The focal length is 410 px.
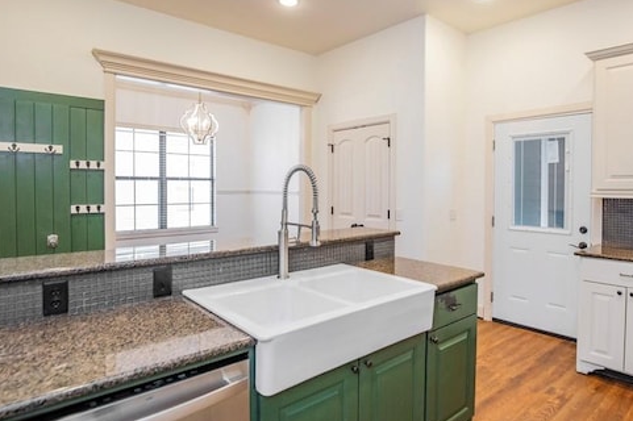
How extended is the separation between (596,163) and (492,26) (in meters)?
1.80

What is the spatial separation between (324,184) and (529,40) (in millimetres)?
2656

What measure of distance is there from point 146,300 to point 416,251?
267 cm

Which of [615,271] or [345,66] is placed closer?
[615,271]

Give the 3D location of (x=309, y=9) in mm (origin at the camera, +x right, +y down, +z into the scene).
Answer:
(-54, -1848, 3683)

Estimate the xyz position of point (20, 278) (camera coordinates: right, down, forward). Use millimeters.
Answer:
(-1019, 231, 1501)

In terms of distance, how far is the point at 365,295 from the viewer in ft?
6.82

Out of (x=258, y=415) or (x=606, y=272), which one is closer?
(x=258, y=415)

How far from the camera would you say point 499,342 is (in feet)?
11.6

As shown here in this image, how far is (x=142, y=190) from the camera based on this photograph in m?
6.30

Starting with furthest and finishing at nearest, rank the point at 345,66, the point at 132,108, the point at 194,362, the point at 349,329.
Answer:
1. the point at 132,108
2. the point at 345,66
3. the point at 349,329
4. the point at 194,362

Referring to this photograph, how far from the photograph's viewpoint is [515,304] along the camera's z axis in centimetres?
389

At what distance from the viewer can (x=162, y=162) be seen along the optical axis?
252 inches

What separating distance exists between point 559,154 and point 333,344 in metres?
3.10

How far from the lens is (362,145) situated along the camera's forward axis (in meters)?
4.42

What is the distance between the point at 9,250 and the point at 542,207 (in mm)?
4437

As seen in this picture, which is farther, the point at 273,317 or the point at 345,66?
the point at 345,66

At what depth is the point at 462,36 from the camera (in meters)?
4.09

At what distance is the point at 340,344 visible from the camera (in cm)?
151

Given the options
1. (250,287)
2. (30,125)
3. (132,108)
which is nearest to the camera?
(250,287)

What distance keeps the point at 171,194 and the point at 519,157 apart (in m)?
5.01

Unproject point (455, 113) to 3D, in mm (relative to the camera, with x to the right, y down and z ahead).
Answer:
(1450, -1004, 4086)

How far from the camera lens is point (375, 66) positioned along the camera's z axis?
4204 millimetres
